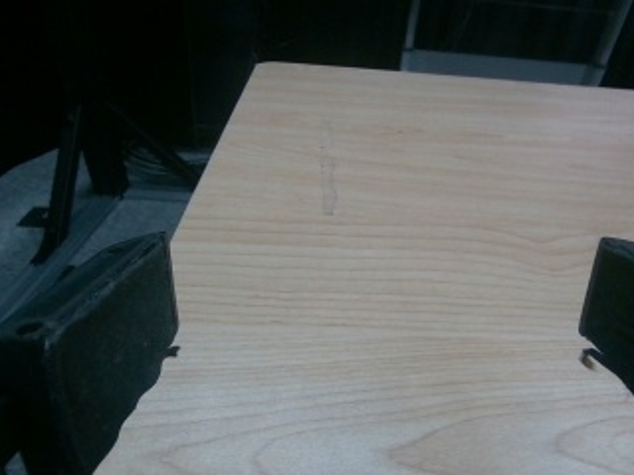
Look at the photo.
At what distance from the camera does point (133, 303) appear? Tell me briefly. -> Along the camera's viewing axis, point (133, 303) is 7.4 cm out.
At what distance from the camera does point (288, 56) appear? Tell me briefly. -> Along the camera's viewing axis, point (288, 56) is 135.8 cm out.
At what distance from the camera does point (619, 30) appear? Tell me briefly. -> Along the camera's viewing axis, point (619, 30) is 137.7 cm out.
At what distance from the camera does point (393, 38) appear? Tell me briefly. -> Along the camera's viewing axis, point (393, 38) is 139.5 cm out.
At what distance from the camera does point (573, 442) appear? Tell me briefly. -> Along the camera's viewing axis, point (573, 442) is 14.1 cm out.
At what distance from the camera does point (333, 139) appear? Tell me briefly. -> Along the camera's viewing axis, point (333, 139) is 34.6 cm out.
